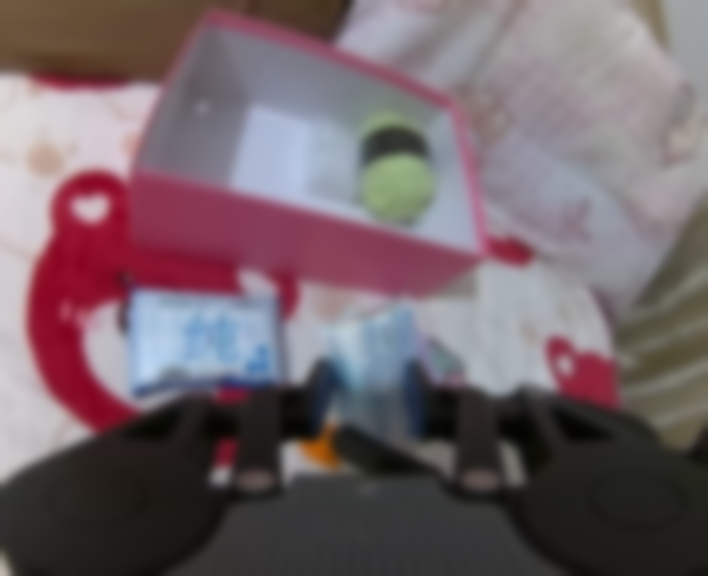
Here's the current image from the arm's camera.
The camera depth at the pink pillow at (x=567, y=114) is 16 inches.
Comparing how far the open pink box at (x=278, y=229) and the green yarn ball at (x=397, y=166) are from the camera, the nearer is the open pink box.
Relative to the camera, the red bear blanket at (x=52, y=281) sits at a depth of 9 inches.
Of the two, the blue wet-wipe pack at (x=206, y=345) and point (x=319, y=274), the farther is point (x=319, y=274).
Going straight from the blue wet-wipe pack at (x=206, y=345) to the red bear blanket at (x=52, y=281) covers 6 inches.
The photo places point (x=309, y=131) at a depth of 15 inches.
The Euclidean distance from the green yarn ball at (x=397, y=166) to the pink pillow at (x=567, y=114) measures 10 inches.
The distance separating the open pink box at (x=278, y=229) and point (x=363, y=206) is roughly 7 inches.
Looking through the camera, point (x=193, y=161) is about 13 inches away.
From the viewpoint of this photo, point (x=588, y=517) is 2 inches away.
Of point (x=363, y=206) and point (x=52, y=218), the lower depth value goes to point (x=52, y=218).
